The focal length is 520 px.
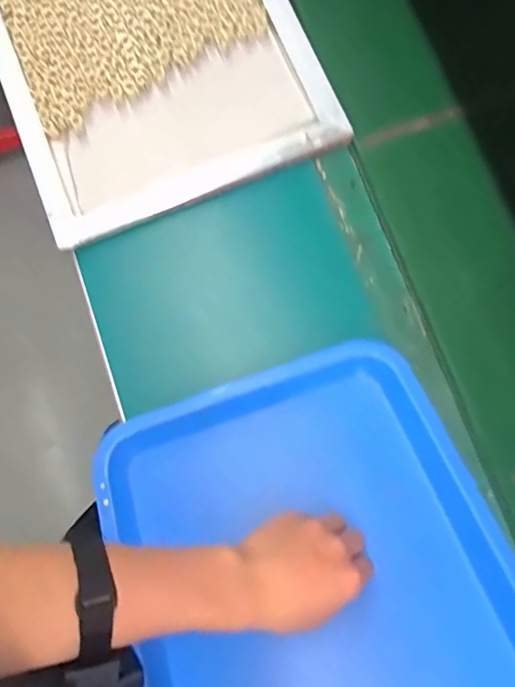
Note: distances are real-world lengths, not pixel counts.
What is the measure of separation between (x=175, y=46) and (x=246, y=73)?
94mm

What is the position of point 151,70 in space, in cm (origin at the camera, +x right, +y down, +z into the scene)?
(-13.2, -33.7, 61.7)

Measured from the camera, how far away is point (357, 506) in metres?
0.560

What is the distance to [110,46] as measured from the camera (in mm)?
615

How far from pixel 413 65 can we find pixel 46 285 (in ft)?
5.304

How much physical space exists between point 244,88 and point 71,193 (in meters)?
0.244

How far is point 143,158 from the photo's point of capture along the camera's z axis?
60.9 centimetres

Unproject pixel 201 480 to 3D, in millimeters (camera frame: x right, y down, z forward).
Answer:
(-63, 145, 569)

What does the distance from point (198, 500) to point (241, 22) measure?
0.565 m

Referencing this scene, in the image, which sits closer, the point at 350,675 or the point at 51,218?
the point at 350,675

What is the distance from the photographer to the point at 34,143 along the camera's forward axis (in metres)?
0.587

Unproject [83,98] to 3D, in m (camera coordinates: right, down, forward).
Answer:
(-0.214, -0.302, 0.608)

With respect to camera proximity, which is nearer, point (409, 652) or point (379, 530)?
point (409, 652)

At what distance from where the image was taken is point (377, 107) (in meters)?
0.689

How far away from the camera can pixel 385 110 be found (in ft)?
2.261

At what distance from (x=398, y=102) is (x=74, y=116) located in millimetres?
413

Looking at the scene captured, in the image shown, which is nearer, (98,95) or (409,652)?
(409,652)

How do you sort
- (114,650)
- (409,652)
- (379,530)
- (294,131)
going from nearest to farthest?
(114,650) < (409,652) < (379,530) < (294,131)

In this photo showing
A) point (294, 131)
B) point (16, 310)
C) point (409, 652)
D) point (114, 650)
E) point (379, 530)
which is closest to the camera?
point (114, 650)

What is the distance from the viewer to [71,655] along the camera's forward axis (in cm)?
34.2

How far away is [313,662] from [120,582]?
250 millimetres

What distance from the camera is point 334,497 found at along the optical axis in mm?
566

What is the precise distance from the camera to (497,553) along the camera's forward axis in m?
0.509
